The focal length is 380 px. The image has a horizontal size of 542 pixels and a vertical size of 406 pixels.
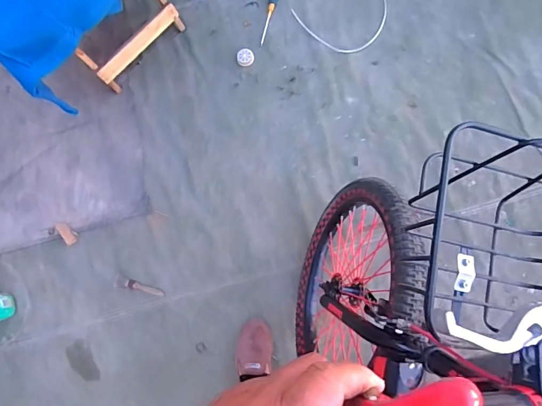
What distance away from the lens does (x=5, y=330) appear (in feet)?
3.741

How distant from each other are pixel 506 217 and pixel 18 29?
1.226 metres

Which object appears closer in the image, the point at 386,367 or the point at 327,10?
the point at 386,367

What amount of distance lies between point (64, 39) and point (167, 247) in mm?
620

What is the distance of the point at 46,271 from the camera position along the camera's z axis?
1.145 meters

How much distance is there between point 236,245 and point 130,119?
1.665 feet

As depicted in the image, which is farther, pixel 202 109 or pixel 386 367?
pixel 202 109

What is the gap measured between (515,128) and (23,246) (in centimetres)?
149.4

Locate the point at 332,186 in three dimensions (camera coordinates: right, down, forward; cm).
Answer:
(17.7, -4.7, 111.9)

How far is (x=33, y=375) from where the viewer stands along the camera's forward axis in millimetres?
1123

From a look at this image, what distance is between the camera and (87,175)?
3.805ft

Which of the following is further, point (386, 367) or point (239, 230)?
point (239, 230)

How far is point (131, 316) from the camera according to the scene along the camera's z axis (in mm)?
1128

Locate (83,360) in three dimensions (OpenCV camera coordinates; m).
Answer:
(-0.559, 0.468, 1.122)

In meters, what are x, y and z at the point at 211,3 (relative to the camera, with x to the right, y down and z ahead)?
(-0.183, -0.613, 1.174)

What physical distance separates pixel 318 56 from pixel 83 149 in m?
0.763

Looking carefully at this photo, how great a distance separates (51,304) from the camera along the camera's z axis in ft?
3.743

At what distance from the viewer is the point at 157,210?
1.139 meters

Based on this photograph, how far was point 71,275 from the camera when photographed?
113.8 centimetres

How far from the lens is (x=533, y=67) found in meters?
1.097

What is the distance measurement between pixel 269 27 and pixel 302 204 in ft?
1.776
